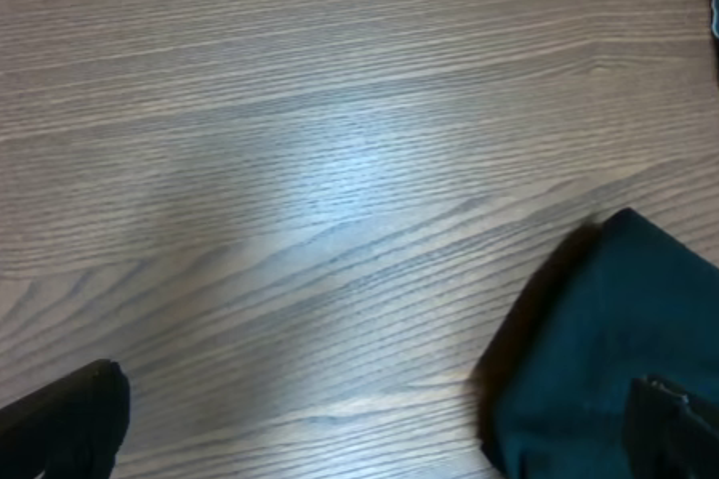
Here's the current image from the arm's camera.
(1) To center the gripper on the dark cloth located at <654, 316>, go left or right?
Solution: Right
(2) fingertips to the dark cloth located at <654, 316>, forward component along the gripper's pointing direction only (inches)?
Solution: 8.3 inches
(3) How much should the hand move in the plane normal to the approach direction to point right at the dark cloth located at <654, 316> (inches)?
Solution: Right: 7.3 inches, then down: 5.8 inches
